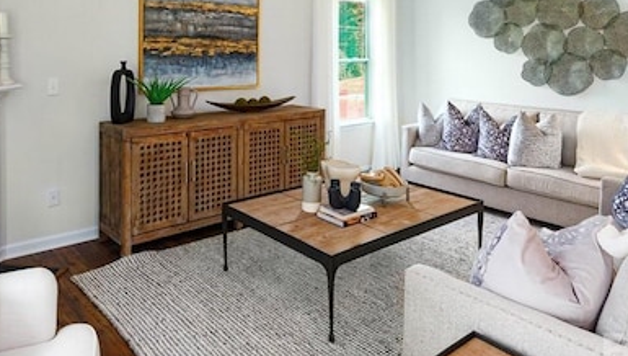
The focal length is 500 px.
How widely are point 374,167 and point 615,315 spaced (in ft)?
13.3

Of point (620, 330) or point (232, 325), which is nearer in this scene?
point (620, 330)

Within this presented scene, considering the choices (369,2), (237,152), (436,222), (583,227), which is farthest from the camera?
(369,2)

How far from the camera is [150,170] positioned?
9.92 feet

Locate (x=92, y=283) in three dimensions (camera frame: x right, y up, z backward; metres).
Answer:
(-1.20, -0.57, -2.63)

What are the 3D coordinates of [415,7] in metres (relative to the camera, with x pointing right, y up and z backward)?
(1.03, 1.78, -5.28)

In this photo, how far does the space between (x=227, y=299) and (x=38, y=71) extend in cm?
178

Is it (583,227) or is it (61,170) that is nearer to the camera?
(583,227)

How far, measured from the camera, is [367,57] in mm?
5177

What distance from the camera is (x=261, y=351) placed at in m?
2.12

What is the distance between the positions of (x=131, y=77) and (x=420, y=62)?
3.26 metres

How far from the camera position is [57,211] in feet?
10.1

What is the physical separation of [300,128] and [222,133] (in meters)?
0.74

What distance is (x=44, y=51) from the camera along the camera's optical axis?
9.31 ft

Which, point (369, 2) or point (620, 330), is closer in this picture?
point (620, 330)

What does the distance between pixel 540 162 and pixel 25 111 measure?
3570mm

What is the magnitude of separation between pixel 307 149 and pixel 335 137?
1028 millimetres

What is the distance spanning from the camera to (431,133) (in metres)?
4.54

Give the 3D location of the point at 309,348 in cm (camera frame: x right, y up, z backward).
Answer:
(-3, -70, -216)

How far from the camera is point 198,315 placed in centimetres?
237

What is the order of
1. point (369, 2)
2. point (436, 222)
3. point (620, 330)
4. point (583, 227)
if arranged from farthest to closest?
1. point (369, 2)
2. point (436, 222)
3. point (583, 227)
4. point (620, 330)

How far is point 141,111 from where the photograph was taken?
11.1 feet

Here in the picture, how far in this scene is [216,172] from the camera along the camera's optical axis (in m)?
3.40
